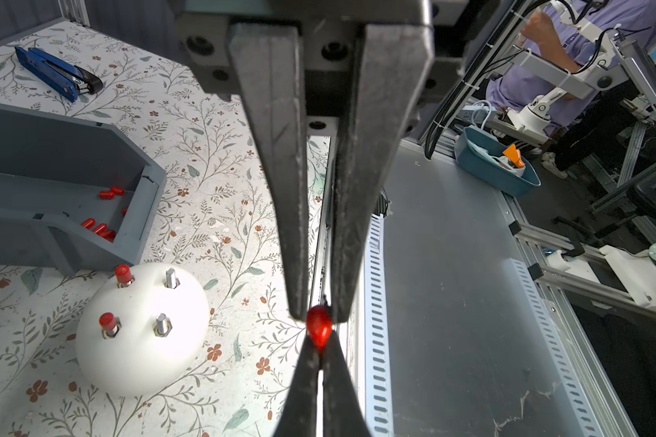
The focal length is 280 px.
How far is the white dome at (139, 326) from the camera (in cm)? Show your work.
Actual size ≈ 11.0 cm
Edge pixels: (101, 287), (184, 371)
Apparent size = √((184 - 101)² + (371 - 287)²) = 118 px
Distance from the camera = focal length × actual size / apparent size = 280 × 11.0 / 118 = 26.1 cm
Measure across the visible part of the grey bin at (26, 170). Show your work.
Actual size ≈ 17.7 cm
Edge pixels: (34, 265), (44, 112)
Apparent size = √((44 - 34)² + (265 - 112)²) = 153 px
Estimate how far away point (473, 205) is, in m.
0.73
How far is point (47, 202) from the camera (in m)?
0.40
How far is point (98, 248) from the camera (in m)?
0.31
